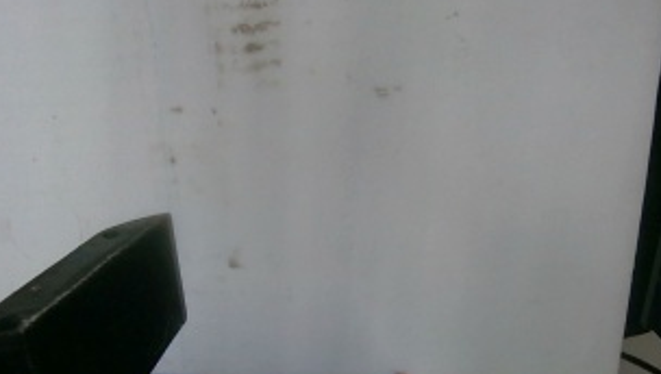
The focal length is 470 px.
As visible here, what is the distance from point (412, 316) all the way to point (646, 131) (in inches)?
7.21

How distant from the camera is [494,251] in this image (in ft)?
0.957

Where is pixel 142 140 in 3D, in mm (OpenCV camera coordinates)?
(-117, -29, 307)

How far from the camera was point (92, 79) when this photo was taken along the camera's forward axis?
304 mm

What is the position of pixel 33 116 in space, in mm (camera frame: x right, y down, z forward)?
(-186, -44, 313)

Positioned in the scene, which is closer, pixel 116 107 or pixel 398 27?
pixel 398 27

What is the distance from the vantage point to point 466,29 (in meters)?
0.273

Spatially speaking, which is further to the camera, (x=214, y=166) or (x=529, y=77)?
(x=214, y=166)

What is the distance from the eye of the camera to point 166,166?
308 millimetres

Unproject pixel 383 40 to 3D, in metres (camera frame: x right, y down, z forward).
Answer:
(0.032, -0.086, 0.280)

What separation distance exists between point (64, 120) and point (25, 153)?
0.035m

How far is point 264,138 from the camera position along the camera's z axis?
0.976 feet

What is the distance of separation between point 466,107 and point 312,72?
3.72 inches

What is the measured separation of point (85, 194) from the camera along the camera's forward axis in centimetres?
31.7

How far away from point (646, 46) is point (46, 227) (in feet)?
1.278

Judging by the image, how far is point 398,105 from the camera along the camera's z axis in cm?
28.5

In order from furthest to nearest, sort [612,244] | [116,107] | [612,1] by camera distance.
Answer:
[116,107] > [612,244] > [612,1]

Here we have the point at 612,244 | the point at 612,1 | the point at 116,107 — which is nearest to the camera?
the point at 612,1

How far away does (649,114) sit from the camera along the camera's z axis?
0.879 ft

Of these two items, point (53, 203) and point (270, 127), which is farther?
point (53, 203)

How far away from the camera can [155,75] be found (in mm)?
299

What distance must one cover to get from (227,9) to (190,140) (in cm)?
8.1

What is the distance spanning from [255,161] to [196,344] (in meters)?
0.134
